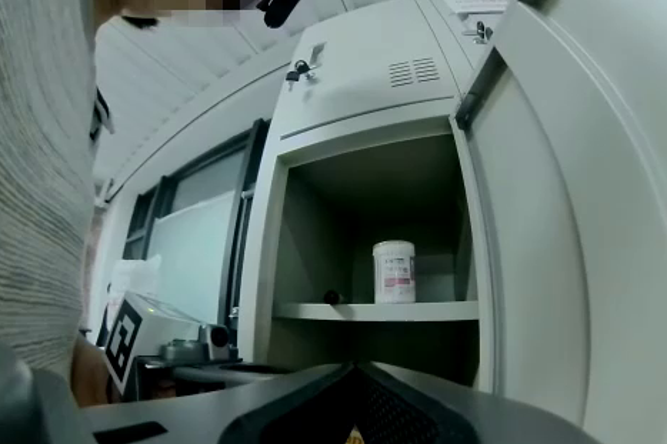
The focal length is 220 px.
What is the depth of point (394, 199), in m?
0.463
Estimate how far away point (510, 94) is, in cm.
12.8
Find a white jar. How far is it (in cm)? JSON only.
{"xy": [394, 257], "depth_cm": 25.6}
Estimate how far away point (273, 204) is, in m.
0.281
